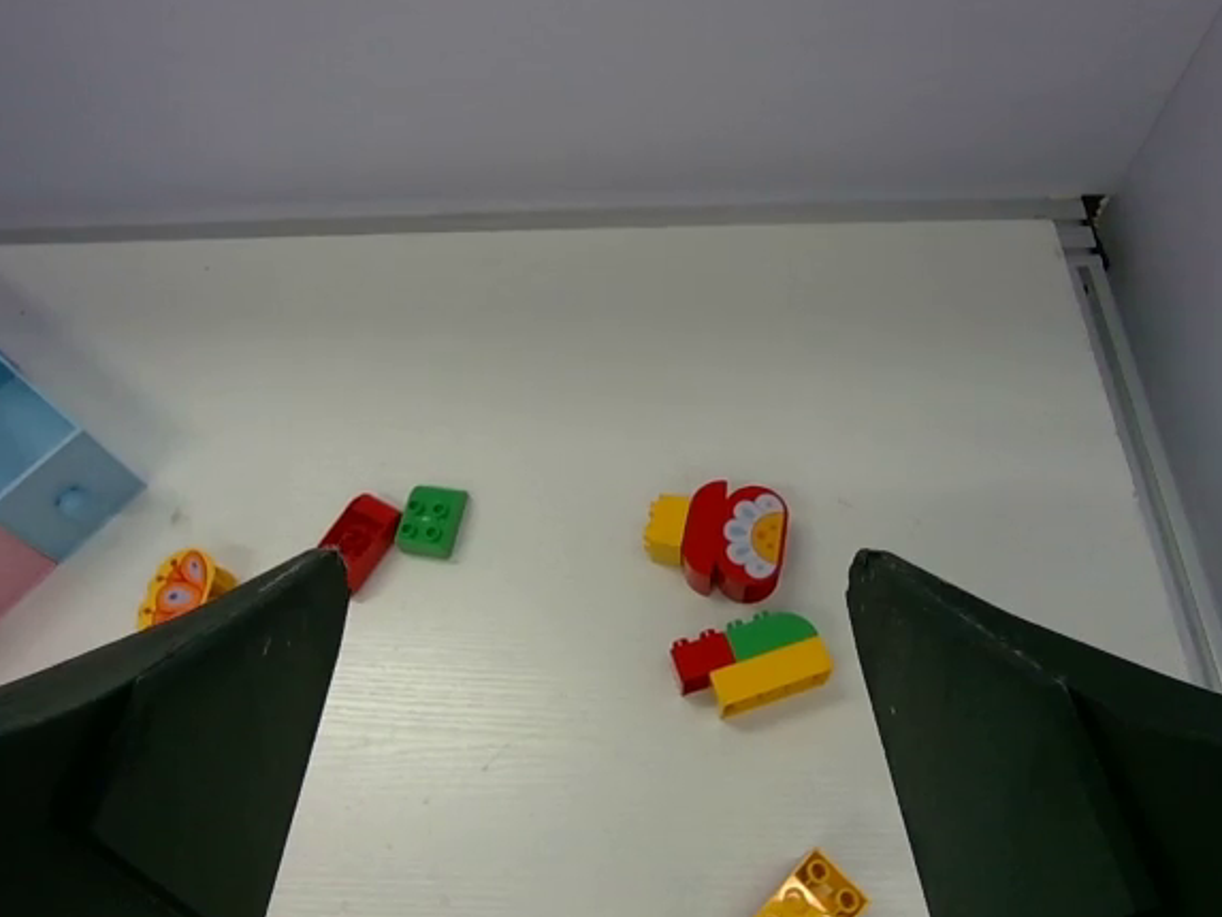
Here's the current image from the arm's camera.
[request] Looking at the picture, what's the actual width of the green brick near (436, 508)?
(a) 0.021 m (b) 0.035 m
[reply] (b) 0.035 m
[request] Which one is closer to the lens, the yellow brick near (781, 672) or the green brick near (436, 508), in this image?
(a) the yellow brick (b) the green brick
[reply] (a) the yellow brick
[request] From the camera, how far is the red lego near (365, 529)?
(a) 0.304 m (b) 1.547 m (c) 0.523 m (d) 0.900 m
[reply] (c) 0.523 m
